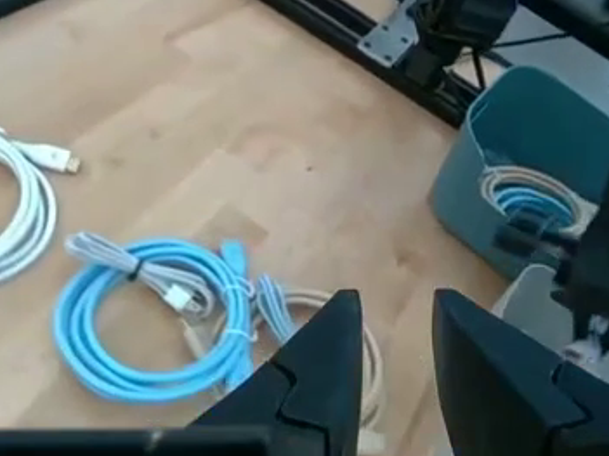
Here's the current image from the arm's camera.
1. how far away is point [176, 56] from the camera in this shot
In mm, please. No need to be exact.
610
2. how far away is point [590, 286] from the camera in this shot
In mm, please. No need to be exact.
338
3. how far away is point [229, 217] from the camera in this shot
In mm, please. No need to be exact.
514
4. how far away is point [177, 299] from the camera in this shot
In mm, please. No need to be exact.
440
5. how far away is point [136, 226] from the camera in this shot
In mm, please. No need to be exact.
484
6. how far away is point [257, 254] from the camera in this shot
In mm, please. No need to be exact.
501
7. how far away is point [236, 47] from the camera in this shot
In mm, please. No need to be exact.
647
